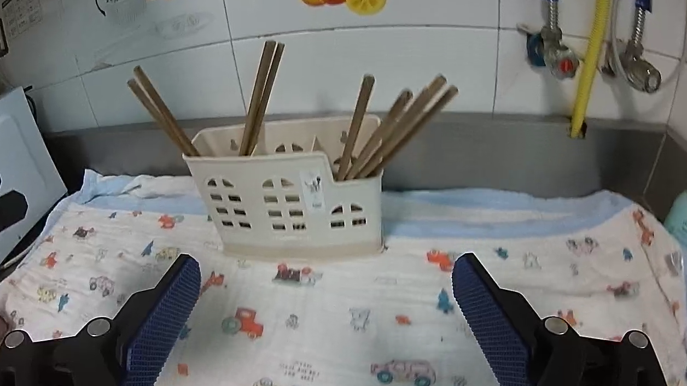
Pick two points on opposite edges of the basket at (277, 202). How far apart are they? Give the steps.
Real size ≈ 15.3 cm
Edge pixels: (279, 120), (289, 258)
Size in the image = √((289 − 279)² + (258 − 120)²) = 138 px
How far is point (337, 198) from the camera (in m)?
0.322
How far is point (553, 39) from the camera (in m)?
0.283
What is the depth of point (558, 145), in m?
0.361
